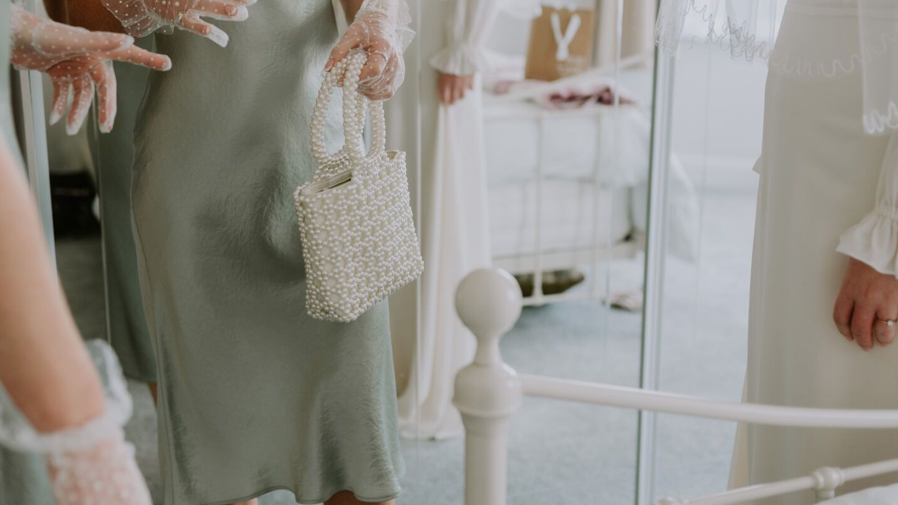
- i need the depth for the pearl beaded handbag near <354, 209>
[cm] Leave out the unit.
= 144.6
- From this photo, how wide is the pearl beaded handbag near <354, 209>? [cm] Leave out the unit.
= 15.1
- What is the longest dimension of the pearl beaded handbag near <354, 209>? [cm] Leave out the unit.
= 35.1
